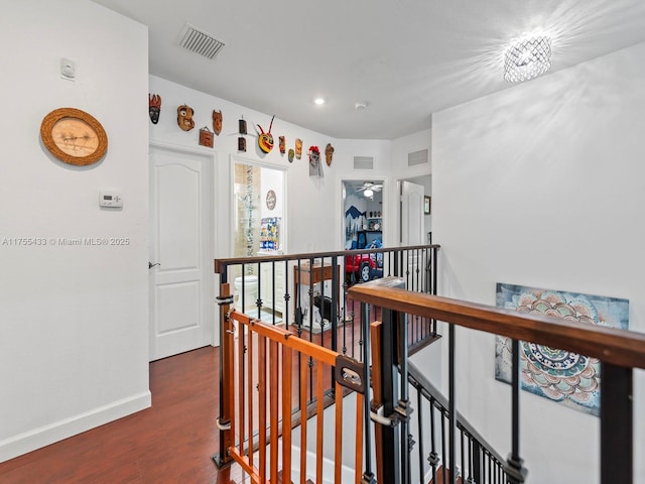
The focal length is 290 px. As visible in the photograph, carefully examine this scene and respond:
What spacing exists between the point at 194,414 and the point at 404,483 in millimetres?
1689

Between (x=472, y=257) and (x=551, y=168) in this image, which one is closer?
(x=551, y=168)

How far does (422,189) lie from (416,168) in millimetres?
698

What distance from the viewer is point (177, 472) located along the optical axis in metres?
1.54

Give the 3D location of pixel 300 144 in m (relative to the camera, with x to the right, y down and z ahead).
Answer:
(-0.29, -1.31, 3.96)

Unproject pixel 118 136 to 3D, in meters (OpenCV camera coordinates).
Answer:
(-1.37, -0.71, 1.98)

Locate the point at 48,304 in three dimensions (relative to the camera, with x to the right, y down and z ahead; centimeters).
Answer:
(-164, 37, 177)

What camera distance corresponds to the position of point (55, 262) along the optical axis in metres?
1.78

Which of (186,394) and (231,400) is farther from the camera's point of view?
(186,394)

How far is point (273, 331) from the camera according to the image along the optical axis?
4.20 feet

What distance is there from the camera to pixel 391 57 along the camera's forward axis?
2.47m

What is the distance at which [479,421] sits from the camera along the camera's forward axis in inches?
126

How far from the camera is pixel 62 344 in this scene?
1.80 m

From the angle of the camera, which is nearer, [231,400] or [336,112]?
[231,400]

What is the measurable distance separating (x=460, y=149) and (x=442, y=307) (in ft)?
10.7

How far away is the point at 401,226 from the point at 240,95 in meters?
2.77

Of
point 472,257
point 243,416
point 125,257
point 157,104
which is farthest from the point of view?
point 472,257

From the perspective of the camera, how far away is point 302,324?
3.87 meters

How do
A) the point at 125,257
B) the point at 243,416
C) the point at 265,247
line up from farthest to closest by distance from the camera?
1. the point at 265,247
2. the point at 125,257
3. the point at 243,416

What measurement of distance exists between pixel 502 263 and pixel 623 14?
205 cm

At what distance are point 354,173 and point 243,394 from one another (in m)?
3.69

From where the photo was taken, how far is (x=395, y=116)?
3.68 metres

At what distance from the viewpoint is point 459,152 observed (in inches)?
133
